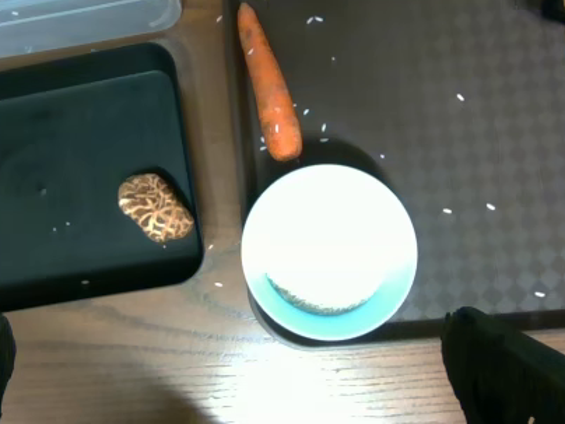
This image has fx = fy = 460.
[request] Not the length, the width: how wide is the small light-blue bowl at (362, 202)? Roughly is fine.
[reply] About 12 cm.
